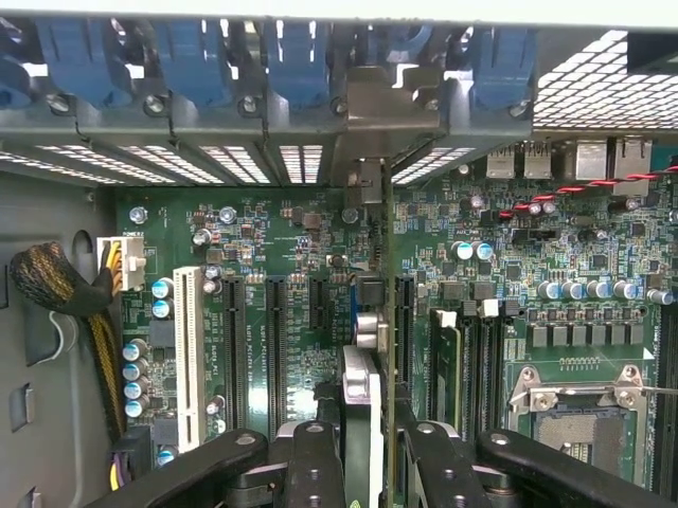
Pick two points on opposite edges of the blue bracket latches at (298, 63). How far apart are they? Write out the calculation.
Real span ~ 1.1 cm
Endpoints: (268, 65), (326, 63)
Span in the image = sqrt((326 - 268)**2 + (65 - 63)**2) = 58 px
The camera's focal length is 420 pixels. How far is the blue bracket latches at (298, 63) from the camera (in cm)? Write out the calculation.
Depth = focal length * real span / span in the image = 420 * 1.1 / 58 = 8.0 cm
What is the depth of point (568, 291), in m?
0.210
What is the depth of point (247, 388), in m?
0.204
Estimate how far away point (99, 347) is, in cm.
18.4
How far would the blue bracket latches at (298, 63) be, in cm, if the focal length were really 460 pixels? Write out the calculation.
Depth = focal length * real span / span in the image = 460 * 1.1 / 58 = 8.7 cm
